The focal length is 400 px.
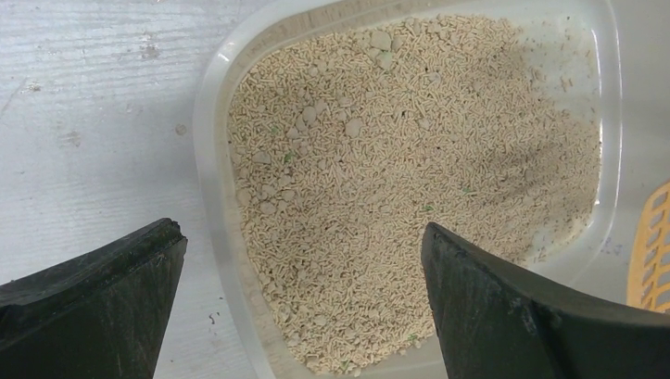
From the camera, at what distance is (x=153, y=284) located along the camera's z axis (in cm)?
11.9

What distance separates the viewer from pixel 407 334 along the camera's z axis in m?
0.318

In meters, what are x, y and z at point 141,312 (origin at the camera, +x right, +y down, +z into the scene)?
(-0.056, 0.035, 0.112)

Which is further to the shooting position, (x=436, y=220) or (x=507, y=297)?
(x=436, y=220)

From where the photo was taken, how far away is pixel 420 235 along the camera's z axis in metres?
0.304

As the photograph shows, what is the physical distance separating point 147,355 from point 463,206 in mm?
256

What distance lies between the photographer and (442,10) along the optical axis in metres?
0.272

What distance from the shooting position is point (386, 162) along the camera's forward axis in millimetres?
279

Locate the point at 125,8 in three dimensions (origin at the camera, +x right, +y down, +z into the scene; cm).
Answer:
(-11.4, -9.9, 21.0)

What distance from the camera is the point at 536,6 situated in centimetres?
30.3

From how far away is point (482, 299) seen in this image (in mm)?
96

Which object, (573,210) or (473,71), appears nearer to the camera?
(473,71)

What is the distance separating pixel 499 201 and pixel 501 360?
0.865 ft

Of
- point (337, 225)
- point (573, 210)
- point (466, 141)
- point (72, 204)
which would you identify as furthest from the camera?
point (573, 210)

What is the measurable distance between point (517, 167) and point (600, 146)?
10.1 cm

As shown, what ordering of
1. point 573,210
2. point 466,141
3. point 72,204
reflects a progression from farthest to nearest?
point 573,210 > point 466,141 > point 72,204

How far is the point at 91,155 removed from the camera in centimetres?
22.0

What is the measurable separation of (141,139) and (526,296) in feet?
0.712

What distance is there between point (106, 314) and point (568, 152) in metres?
0.367

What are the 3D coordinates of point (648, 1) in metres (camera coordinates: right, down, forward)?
(0.223, -0.134, 0.294)

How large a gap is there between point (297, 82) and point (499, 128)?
0.529 feet

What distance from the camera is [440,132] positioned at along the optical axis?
0.290 m

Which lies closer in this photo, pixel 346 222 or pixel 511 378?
pixel 511 378
